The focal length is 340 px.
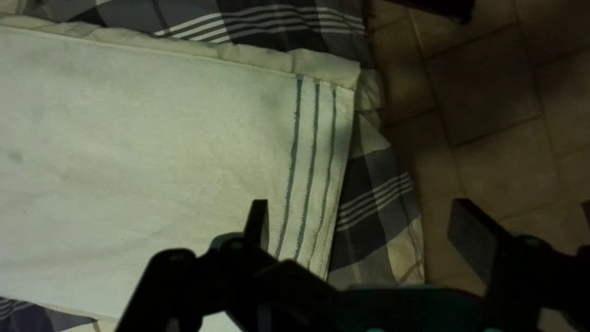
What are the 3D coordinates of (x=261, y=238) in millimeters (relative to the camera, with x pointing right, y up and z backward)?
(-13, -27, -129)

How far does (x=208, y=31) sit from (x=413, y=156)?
2.703ft

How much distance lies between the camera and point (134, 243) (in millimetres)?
441

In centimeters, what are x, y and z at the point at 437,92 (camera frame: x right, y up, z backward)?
(44.1, 23.7, -105.9)

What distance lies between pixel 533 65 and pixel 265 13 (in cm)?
91.9

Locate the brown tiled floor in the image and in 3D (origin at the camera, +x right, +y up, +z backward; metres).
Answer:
(498, 92), at (0.618, 0.233, -1.037)

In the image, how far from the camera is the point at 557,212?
1088 mm

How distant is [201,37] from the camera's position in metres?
0.464

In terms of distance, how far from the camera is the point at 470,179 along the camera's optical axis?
1.096 m

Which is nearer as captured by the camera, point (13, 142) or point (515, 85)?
point (13, 142)

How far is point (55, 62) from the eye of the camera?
1.421 feet

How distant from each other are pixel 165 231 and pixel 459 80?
0.971 m

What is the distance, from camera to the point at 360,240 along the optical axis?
0.520m

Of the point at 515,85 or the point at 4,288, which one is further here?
the point at 515,85

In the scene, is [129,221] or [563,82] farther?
[563,82]

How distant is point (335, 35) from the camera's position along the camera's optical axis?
21.72 inches

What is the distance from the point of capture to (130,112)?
429 millimetres

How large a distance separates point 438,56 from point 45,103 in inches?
39.38
